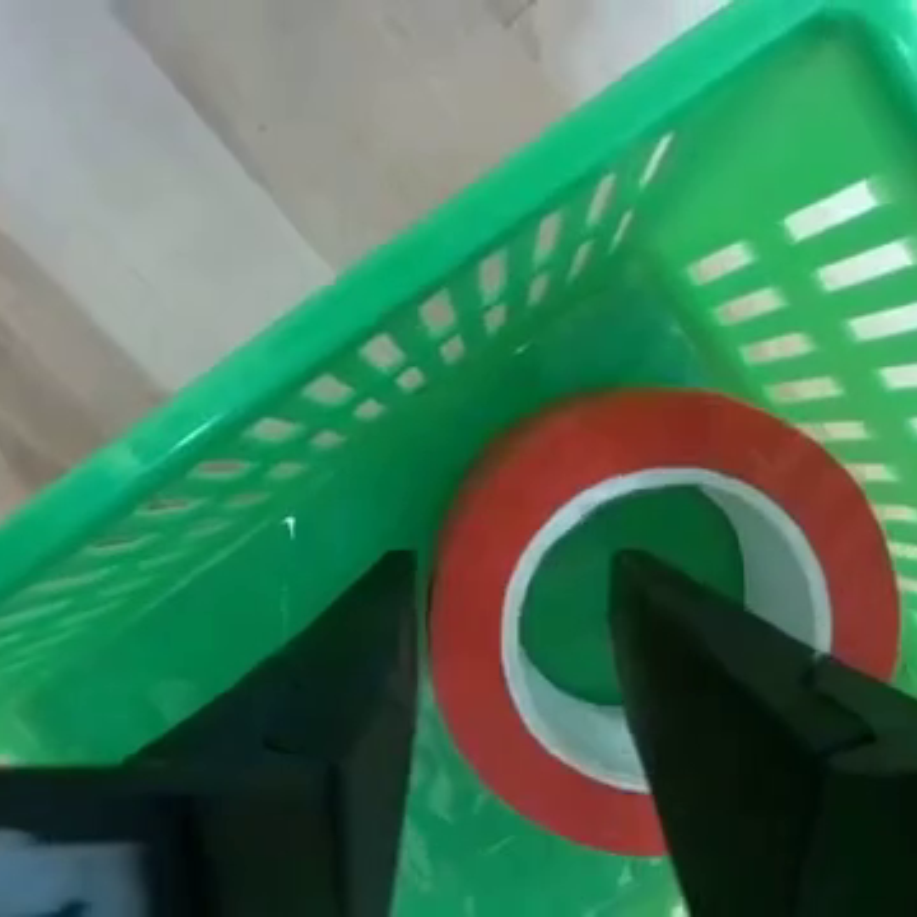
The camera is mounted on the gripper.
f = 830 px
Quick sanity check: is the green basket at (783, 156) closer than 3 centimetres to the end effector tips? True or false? False
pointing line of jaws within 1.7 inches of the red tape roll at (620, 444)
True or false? True
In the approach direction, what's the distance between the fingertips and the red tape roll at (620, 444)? 0.7 centimetres
